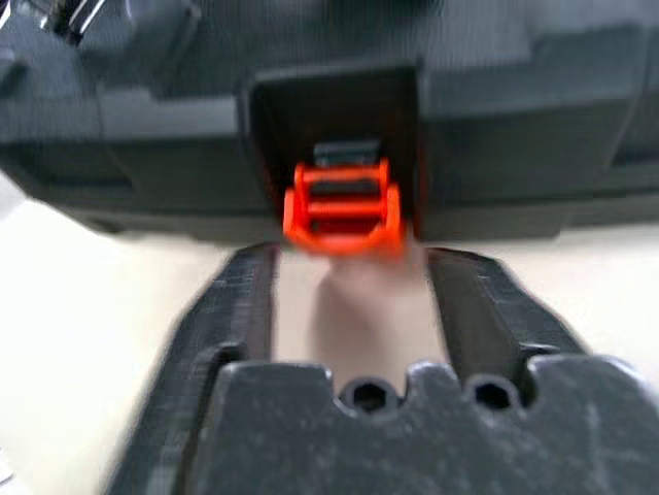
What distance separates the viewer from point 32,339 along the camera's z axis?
5.82 inches

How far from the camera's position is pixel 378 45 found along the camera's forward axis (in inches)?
3.26

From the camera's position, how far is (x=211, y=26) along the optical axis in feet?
0.33

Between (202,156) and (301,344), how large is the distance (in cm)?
6.2

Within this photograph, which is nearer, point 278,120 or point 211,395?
point 211,395

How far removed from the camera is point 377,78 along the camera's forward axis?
82 millimetres

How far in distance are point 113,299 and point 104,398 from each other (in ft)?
0.12

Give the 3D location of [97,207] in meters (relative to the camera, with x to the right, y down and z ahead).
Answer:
(-0.067, -0.010, 0.118)

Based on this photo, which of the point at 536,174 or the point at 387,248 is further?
the point at 387,248

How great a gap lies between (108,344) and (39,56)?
0.09 m

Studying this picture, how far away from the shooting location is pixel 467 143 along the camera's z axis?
81 millimetres

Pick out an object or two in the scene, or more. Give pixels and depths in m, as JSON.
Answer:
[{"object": "latch", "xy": [342, 205], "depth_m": 0.100}]

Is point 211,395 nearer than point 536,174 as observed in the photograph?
Yes

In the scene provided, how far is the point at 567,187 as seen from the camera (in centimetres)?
8.9

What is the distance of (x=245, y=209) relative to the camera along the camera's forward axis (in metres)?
0.11

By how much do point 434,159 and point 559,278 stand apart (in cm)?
5.8

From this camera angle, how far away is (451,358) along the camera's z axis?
82 mm

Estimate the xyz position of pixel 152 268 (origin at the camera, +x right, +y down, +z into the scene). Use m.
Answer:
(-0.065, 0.009, 0.152)
